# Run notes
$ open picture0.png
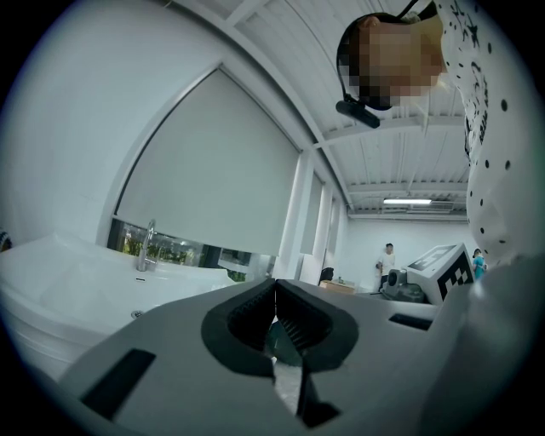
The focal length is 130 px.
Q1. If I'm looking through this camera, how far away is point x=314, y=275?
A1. 222 cm

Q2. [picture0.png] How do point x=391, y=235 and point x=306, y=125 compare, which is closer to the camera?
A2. point x=306, y=125

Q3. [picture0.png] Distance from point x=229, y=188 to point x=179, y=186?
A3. 39 cm

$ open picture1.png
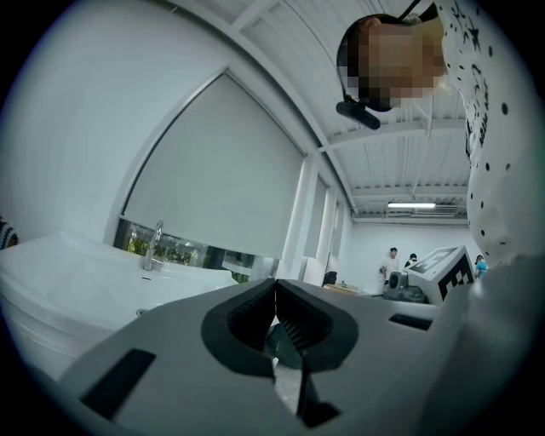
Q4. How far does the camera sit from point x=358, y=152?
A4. 189 cm

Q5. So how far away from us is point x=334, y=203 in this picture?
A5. 248 cm

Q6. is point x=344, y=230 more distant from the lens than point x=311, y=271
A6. yes

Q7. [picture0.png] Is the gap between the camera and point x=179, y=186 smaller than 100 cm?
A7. yes

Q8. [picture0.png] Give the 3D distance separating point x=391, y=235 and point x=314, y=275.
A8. 309 cm

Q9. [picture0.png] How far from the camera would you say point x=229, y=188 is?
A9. 103 cm

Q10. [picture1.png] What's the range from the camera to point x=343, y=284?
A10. 238 cm

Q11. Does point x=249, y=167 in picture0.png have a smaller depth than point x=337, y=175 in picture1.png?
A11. yes

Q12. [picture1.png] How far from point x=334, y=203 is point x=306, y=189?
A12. 112 cm

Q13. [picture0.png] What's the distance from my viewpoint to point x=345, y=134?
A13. 155 cm

